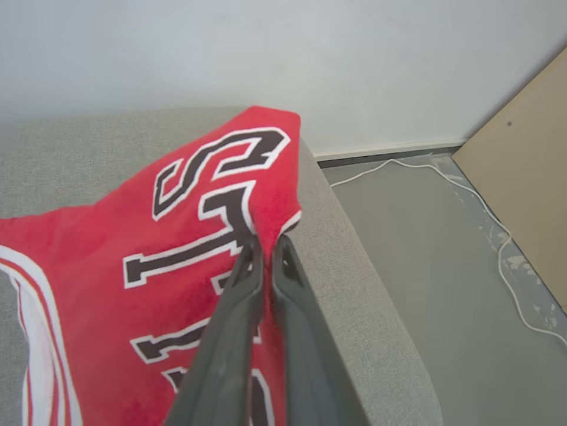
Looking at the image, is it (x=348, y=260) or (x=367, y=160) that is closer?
(x=348, y=260)

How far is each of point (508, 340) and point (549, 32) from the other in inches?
27.64

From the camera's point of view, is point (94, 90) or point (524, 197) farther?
point (524, 197)

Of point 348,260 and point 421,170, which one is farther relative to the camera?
point 421,170

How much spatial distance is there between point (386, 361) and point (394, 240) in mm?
496

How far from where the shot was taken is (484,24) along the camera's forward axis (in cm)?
55.8

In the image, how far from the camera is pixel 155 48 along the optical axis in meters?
0.42

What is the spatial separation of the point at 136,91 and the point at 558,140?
3.069 ft

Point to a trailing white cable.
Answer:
(501,249)

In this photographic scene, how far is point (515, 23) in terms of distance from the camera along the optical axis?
0.58m

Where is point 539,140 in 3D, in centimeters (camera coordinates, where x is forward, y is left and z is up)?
(72.4, -64.8, 18.3)

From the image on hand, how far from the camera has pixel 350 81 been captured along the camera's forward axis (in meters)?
0.59

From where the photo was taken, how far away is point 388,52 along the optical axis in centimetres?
55.5

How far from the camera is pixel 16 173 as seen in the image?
0.27 meters

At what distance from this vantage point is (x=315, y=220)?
0.35m

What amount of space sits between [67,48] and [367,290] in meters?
0.49

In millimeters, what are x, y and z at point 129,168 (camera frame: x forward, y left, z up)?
(308, 166, 47)

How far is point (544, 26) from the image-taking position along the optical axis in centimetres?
60.5
